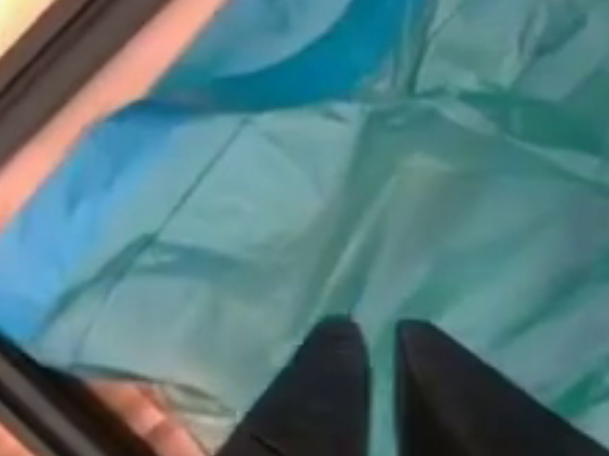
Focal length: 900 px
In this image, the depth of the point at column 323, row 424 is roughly 7.6 cm.
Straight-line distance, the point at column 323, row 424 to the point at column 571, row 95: 16.6 cm.
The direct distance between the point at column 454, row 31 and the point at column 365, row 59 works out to 2.4 cm.
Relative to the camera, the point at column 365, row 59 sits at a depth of 22.9 cm.
